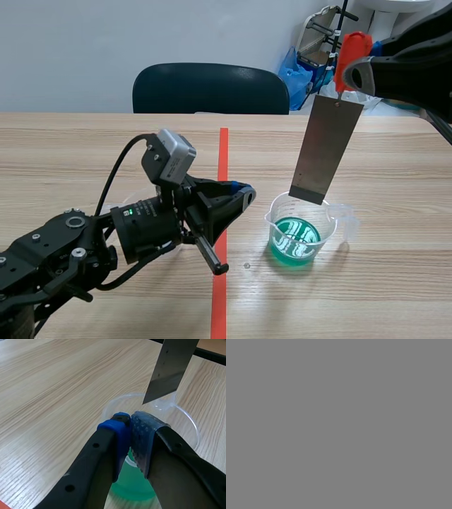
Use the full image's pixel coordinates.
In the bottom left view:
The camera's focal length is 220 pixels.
Next, the distance between point (94, 402) and point (19, 403). I need it in cm.
11.4
In this picture, how far from the camera is point (94, 402), in cm?
35.4
Ranking point (82, 471) and point (207, 343) by distance from the camera, which comes out farther?
point (207, 343)
How far apart, point to point, are point (145, 381) and point (107, 353), in cm?
12.9
Which one is closer to the lens, point (107, 353) or point (138, 387), in this image?
point (138, 387)
Camera-to-point (145, 381) range, in cm?
42.4
Compute the norm of the vector from point (82, 471) to point (207, 343). I need it in cm.
63.8
